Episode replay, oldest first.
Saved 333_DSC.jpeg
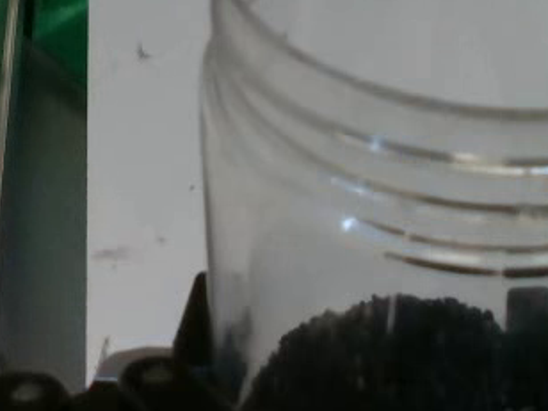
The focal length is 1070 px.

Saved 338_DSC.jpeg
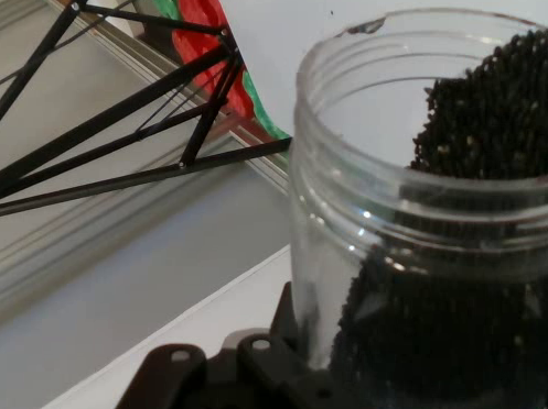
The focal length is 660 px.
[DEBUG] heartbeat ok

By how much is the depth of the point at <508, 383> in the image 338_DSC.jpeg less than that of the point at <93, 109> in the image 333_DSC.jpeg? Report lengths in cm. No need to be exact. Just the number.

43

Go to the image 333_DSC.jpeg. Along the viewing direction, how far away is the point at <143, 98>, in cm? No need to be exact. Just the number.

56

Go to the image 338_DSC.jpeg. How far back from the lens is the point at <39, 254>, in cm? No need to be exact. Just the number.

103

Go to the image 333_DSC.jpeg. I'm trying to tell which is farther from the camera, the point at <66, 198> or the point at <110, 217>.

point at <66, 198>

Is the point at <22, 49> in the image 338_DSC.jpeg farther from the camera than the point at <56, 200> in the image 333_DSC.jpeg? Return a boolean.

True

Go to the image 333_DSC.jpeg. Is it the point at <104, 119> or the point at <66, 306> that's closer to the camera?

point at <104, 119>

